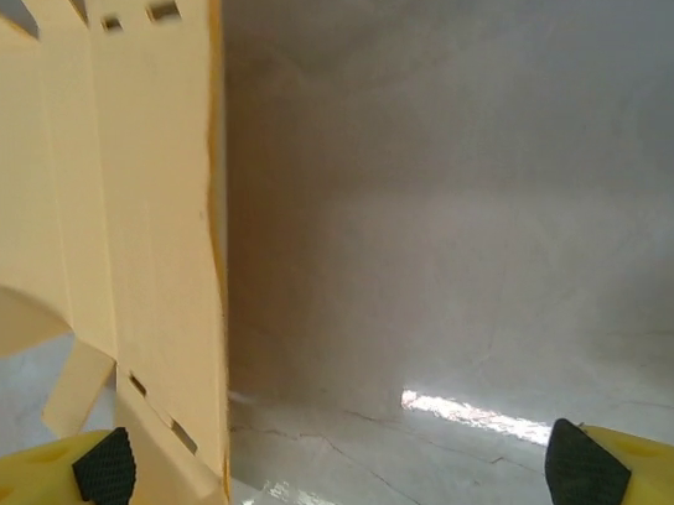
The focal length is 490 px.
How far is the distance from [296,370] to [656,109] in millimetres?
122

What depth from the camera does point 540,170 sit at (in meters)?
0.107

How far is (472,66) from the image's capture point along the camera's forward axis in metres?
0.111

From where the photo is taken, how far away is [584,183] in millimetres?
103

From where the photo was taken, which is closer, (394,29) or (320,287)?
(394,29)

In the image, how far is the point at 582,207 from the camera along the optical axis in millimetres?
104

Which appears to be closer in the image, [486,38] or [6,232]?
[486,38]

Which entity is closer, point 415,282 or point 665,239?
point 665,239

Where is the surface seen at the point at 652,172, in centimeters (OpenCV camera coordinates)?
(6.2, -1.6, 9.6)

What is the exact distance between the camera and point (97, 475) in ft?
0.259

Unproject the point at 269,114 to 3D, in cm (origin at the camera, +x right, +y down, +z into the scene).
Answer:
(-2.0, -4.2, 14.8)

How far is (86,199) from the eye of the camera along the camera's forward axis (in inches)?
8.61

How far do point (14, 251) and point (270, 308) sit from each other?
0.657 feet

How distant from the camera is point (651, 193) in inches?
3.80

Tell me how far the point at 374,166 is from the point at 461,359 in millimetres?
56

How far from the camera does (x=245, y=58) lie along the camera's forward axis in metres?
0.149

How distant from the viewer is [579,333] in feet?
0.358

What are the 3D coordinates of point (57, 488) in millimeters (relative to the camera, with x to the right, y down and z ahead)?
(-40, 34, 68)

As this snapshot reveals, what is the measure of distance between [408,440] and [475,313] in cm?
4.7

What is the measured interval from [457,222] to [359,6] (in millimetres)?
60

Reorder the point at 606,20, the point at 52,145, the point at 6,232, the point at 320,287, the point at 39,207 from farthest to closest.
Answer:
the point at 6,232, the point at 39,207, the point at 52,145, the point at 320,287, the point at 606,20

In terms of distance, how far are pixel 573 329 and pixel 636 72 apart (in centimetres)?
5.5

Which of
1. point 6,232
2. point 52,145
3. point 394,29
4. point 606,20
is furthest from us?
point 6,232
